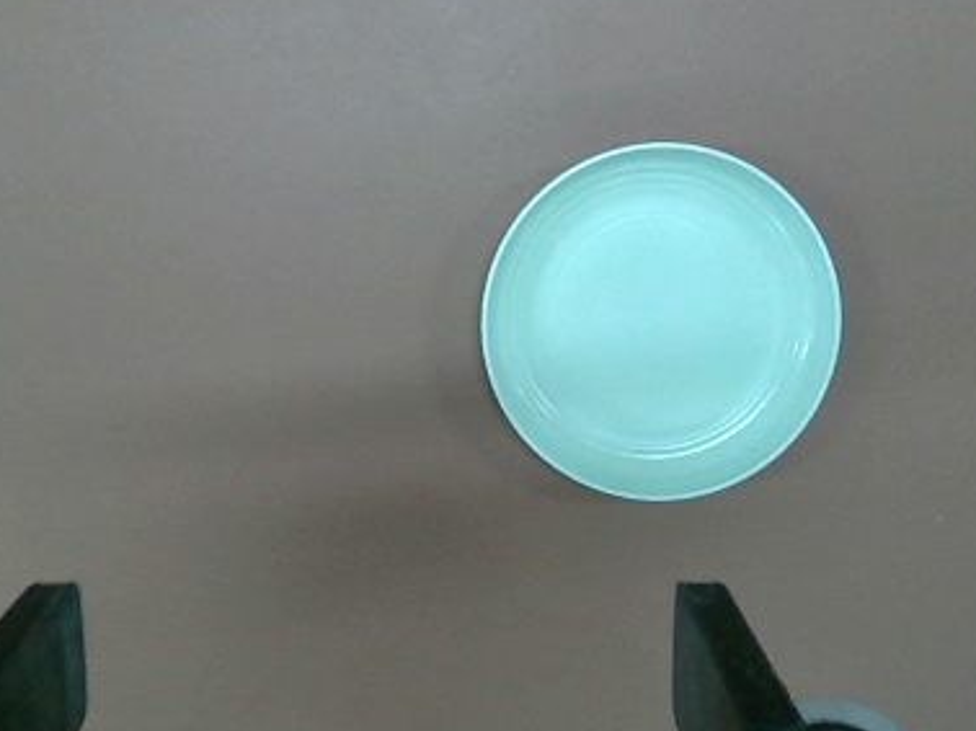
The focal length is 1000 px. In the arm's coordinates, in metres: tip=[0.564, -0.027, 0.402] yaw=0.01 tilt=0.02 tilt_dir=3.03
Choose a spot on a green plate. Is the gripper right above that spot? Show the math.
Green plate: at (662, 321)
Going straight down, the gripper lands at: (441, 274)
Offset right in the picture ~ 0.125 m
Offset up in the picture ~ -0.028 m
Picture right, in the arm's axes = (cos(yaw), sin(yaw)) = (cos(0.01), sin(0.01)) = (1.000, 0.010)
Picture up, in the arm's axes = (-sin(yaw), cos(yaw)) = (-0.010, 1.000)
Move = offset right * picture right + offset up * picture up = 0.125 * (1.000, 0.010) + (-0.028) * (-0.010, 1.000) = (0.125, -0.027) m
Goal = tip + move = (0.564, -0.027) + (0.125, -0.027) = (0.689, -0.054) m
Distance to move = sqrt(0.125**2 + (-0.027)**2) = 0.128 m
Lined up (within 0.02 m)? 0.128 >= 0.02, so no
